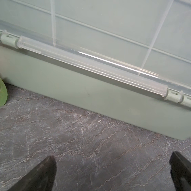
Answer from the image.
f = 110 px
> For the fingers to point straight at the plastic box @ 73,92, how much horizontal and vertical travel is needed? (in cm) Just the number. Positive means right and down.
[-6.4, -1.1]
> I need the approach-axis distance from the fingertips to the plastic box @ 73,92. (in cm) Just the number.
11.3
